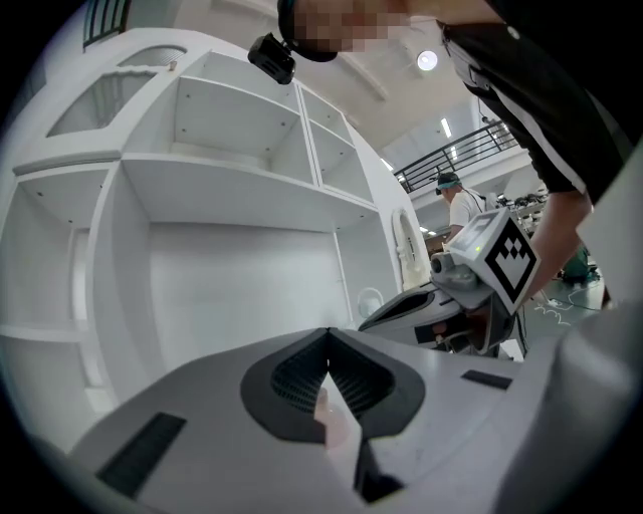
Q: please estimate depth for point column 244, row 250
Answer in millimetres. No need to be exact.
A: In this image, the depth of point column 244, row 250 is roughly 462mm.
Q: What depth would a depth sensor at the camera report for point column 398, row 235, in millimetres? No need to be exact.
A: Relative to the camera, point column 398, row 235 sits at a depth of 1234mm.
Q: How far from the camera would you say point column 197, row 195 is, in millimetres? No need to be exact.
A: Seen from the camera, point column 197, row 195 lies at a depth of 262mm.
